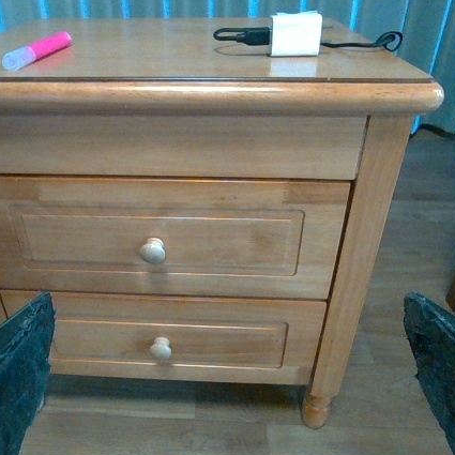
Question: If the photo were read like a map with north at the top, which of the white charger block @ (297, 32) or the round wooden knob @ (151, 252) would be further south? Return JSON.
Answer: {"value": "the round wooden knob"}

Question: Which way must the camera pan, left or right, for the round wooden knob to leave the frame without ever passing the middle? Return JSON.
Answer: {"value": "right"}

